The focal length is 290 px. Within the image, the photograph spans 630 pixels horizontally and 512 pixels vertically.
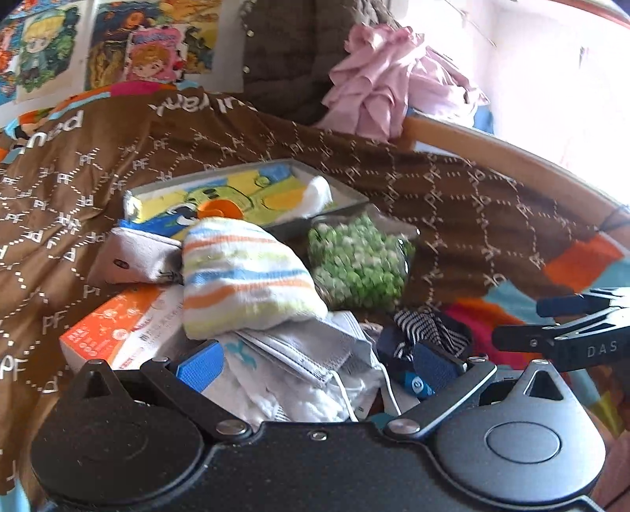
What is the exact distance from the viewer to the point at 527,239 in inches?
13.94

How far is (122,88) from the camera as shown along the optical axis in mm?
547

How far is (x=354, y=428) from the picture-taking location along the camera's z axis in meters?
0.06

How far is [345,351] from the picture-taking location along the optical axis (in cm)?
19.5

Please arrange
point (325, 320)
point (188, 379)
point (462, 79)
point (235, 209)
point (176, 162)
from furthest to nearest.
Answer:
point (462, 79) → point (176, 162) → point (235, 209) → point (325, 320) → point (188, 379)

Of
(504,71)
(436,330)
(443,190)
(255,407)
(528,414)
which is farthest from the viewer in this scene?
(504,71)

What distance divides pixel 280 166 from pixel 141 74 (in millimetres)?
794

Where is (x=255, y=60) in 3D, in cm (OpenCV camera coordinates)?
(-20.7, -69.6, 77.3)

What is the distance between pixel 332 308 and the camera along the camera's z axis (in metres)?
0.32

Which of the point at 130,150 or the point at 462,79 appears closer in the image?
the point at 130,150

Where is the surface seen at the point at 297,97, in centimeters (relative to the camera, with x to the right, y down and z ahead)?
(-6.1, -51.6, 76.6)

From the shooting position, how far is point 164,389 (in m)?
0.07

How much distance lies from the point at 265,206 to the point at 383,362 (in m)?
0.34

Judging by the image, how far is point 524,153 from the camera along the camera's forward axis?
1.457ft

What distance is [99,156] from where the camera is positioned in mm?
448

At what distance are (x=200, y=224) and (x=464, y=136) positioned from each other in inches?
21.83

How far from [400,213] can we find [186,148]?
1.525 feet

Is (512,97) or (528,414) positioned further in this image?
(512,97)

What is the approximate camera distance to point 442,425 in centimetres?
5.8

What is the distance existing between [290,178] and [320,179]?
24.3 centimetres

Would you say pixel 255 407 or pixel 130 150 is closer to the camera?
pixel 255 407

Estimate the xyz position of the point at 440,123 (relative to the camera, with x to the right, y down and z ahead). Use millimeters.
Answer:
(277, -335, 567)

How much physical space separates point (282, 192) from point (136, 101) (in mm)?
487
